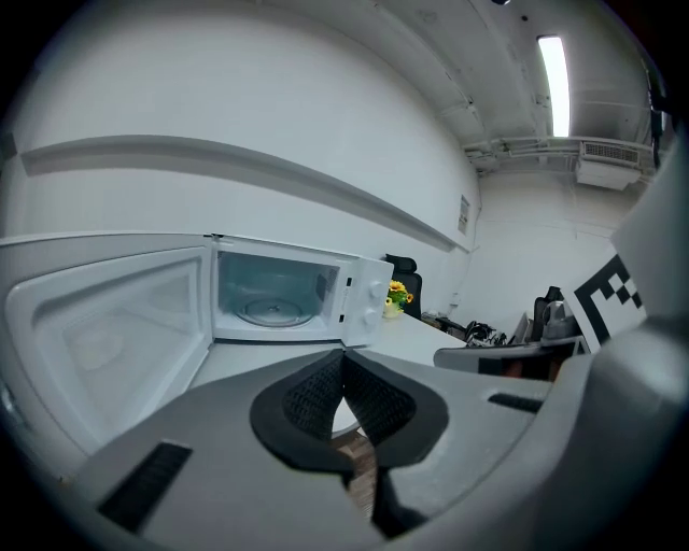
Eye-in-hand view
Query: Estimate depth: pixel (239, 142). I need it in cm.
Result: Roughly 64.7 cm.
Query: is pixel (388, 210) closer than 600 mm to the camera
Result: nope
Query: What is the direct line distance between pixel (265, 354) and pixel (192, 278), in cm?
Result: It's about 22.7 cm.
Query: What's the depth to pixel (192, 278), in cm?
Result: The camera is 22.0 cm from pixel (192, 278).
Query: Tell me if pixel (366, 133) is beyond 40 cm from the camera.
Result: yep
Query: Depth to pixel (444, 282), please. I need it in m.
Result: 2.286 m from the camera.
